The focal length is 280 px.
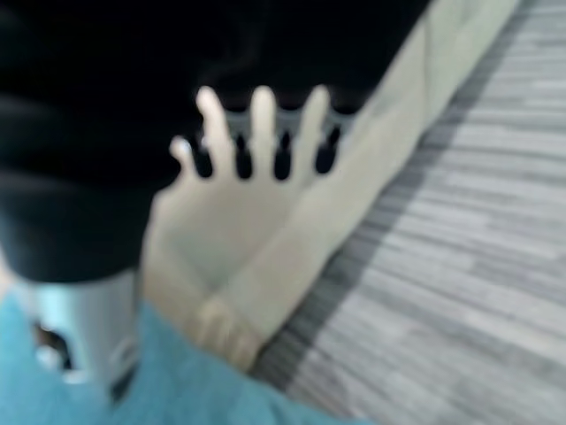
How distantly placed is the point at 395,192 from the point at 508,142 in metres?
0.29

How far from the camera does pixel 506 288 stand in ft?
1.45

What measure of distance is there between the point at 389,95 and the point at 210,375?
1.674 ft

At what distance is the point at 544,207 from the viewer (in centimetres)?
51.5

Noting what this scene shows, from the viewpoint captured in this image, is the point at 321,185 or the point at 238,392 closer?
the point at 238,392

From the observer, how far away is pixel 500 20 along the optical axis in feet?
2.79

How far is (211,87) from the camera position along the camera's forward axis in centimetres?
7.8

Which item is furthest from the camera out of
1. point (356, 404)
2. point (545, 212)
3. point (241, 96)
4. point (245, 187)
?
point (545, 212)

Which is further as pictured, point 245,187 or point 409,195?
point 409,195

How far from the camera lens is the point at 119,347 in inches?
3.49

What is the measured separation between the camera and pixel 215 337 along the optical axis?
0.36 metres

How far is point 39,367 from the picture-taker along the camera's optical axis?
0.508ft

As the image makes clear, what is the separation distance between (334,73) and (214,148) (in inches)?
9.30

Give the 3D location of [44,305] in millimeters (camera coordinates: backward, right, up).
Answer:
(-65, -52, -19)

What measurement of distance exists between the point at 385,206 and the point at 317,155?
1.876 ft

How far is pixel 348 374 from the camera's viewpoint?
43.2cm

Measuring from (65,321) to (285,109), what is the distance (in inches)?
3.58

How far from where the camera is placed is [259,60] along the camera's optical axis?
67 millimetres

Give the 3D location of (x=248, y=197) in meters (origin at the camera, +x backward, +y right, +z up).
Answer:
(-0.337, -0.025, 0.034)

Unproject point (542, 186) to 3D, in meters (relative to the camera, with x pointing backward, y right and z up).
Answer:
(-0.547, 0.538, 0.078)

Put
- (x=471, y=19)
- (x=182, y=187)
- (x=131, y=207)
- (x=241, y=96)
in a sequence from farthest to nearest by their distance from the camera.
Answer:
1. (x=471, y=19)
2. (x=182, y=187)
3. (x=241, y=96)
4. (x=131, y=207)

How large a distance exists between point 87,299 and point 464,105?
101.7 centimetres

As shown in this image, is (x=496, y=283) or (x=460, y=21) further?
(x=460, y=21)
